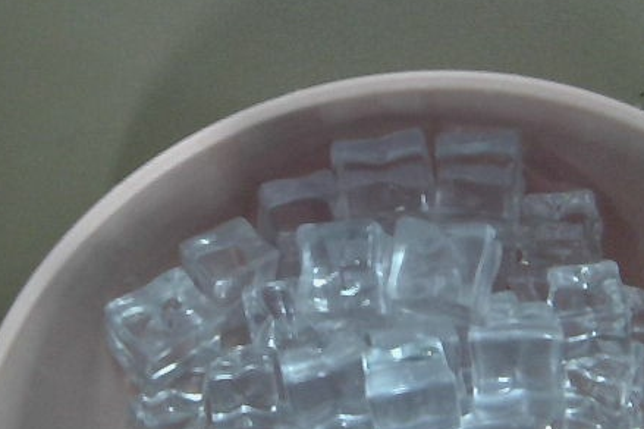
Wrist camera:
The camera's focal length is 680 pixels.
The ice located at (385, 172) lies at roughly 17 cm from the camera.
